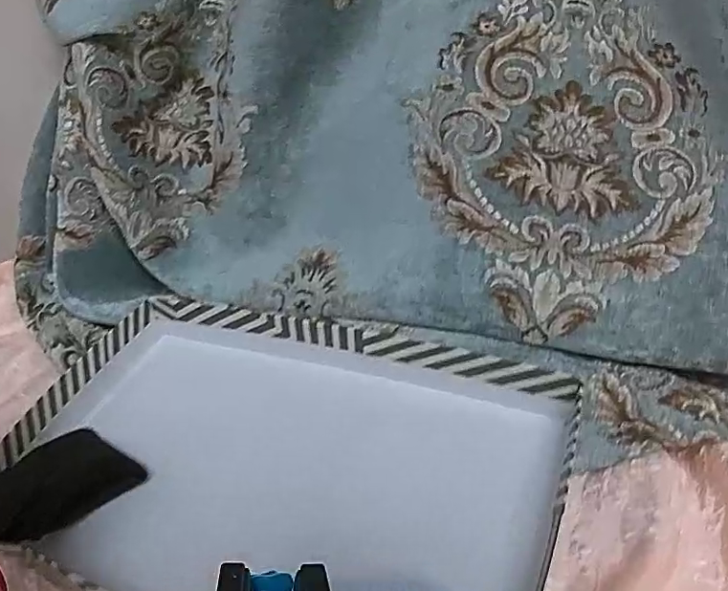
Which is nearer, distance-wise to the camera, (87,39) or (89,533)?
(89,533)

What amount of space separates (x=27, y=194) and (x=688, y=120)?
1.758 ft

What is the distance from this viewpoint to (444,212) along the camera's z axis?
40.0 centimetres

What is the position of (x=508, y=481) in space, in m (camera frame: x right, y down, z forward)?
(0.086, 0.102, 0.321)

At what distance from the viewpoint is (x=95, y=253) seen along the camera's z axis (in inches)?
18.88

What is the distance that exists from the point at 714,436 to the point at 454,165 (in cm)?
23.9

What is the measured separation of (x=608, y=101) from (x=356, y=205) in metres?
0.195

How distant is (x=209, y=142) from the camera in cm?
46.7

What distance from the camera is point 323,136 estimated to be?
0.422 metres

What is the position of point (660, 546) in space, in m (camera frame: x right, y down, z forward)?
(0.163, 0.119, 0.264)

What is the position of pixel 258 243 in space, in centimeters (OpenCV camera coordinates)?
(-8.2, -4.3, 46.7)

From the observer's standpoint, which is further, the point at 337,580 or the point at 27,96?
the point at 27,96

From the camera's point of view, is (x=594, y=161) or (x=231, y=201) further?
(x=231, y=201)

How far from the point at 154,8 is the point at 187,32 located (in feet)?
0.127

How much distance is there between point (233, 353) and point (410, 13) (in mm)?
285

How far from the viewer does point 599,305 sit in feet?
1.239

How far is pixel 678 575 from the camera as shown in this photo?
26.2 cm

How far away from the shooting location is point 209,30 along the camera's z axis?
0.451m

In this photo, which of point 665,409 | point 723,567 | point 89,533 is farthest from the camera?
point 665,409

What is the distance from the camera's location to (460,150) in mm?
392

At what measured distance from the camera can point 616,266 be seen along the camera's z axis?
1.219 feet

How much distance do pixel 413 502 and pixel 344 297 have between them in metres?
0.166

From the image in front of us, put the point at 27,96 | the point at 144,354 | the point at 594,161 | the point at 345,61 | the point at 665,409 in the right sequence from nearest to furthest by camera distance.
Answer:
the point at 665,409
the point at 594,161
the point at 345,61
the point at 144,354
the point at 27,96
